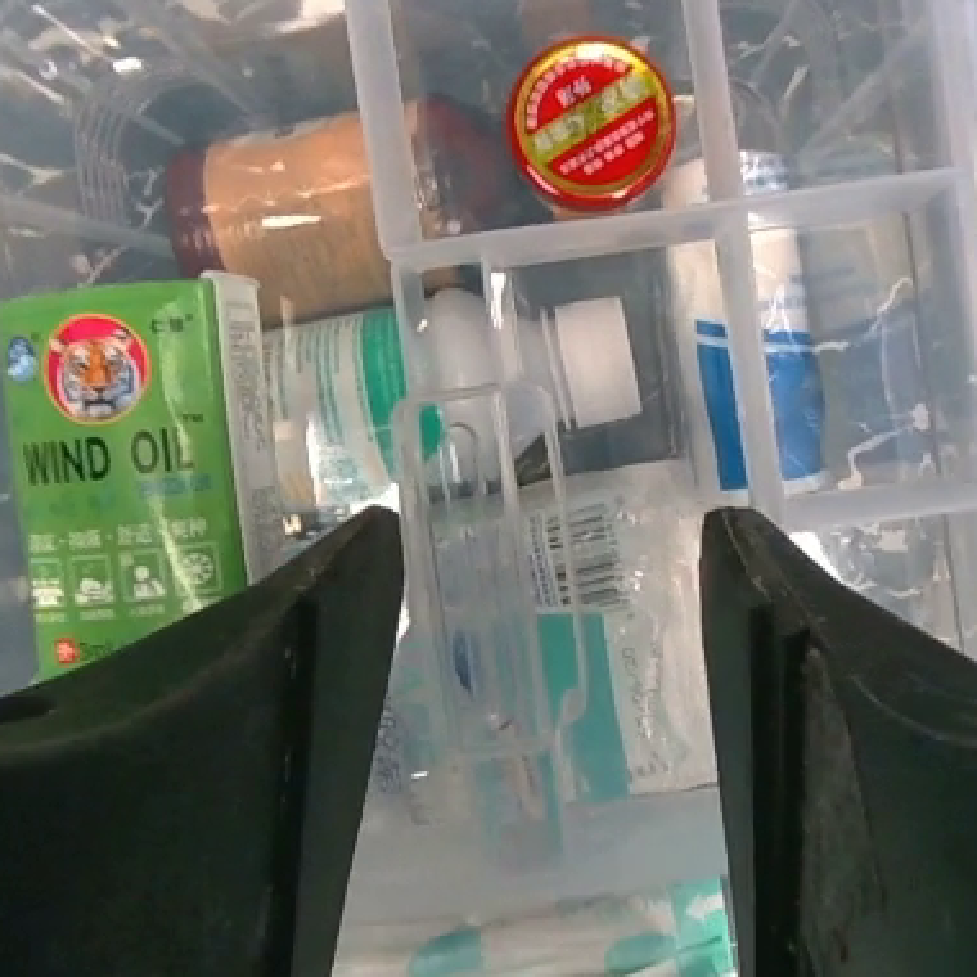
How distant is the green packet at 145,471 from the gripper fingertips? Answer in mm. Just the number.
57
